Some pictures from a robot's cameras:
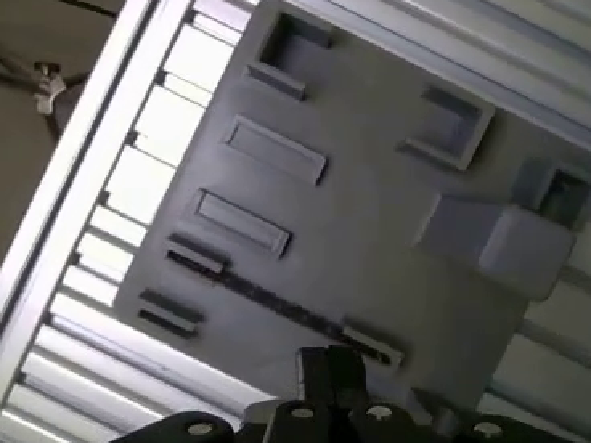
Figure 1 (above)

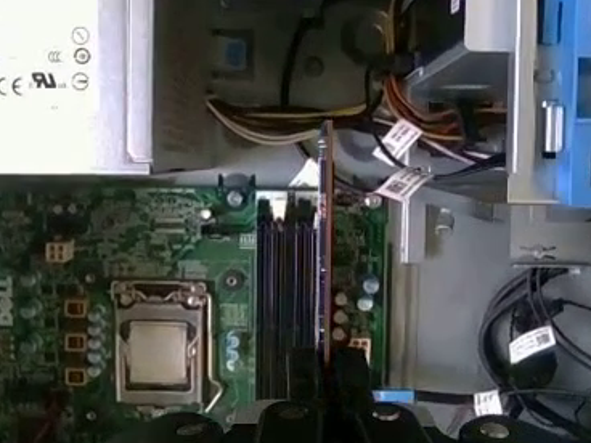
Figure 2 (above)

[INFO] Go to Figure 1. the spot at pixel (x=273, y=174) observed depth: 363 mm
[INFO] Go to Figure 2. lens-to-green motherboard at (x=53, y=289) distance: 336 mm
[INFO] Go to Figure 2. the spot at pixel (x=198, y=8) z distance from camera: 287 mm
